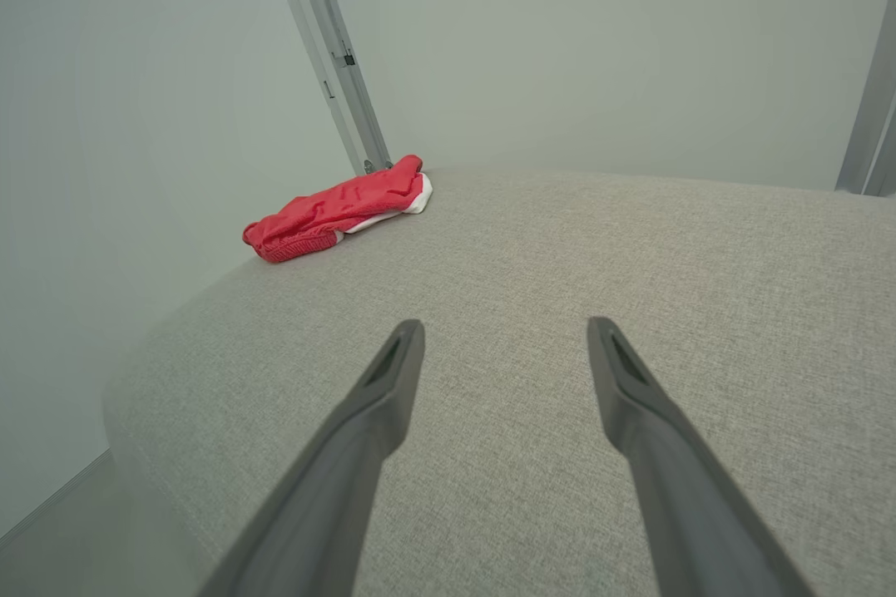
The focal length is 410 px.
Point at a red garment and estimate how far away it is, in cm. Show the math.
Location: (304, 229)
Edges: (251, 245), (427, 179)
Apparent span = √((427 - 251)² + (245 - 179)²) = 188 px
Real span ≈ 22.1 cm
Depth = focal length · real span / apparent span = 410 · 22.1 / 188 = 48.2 cm
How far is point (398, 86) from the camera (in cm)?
93.9
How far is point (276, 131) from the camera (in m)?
0.821
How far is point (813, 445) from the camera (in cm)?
18.0
